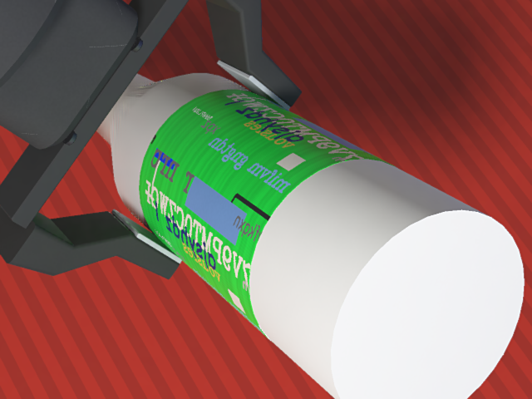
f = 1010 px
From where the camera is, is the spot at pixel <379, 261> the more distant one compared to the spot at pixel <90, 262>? no
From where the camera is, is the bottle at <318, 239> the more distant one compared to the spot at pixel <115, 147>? no
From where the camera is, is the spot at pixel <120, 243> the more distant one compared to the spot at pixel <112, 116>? no
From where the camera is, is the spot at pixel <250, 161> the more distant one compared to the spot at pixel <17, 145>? no
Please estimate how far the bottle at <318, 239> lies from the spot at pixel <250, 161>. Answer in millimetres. 45
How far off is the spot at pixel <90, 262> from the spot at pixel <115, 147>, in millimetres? 48
